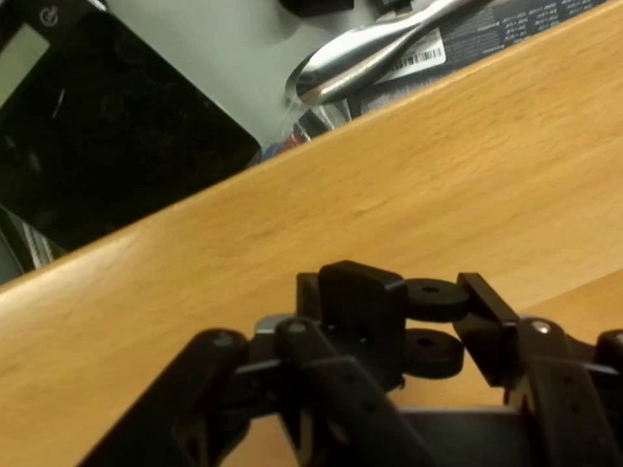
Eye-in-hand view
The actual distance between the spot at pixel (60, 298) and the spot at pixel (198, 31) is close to 22 cm.
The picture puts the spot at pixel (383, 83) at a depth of 33 cm.
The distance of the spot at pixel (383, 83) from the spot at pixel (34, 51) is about 24 cm.
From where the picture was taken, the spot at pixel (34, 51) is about 32 cm away.
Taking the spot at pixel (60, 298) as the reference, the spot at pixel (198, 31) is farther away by 12 cm.
